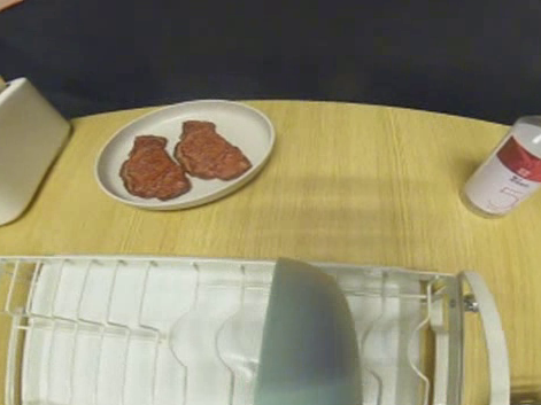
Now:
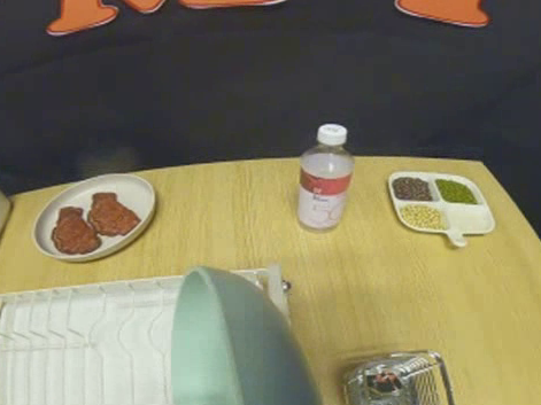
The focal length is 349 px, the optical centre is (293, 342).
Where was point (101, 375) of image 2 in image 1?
[164, 369]
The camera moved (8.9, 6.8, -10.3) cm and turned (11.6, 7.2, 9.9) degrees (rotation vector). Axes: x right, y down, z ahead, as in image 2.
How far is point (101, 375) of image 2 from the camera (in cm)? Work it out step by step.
In image 1: (164, 369)
Lens distortion: too large to triangulate
Estimated depth ~ 38.2 cm
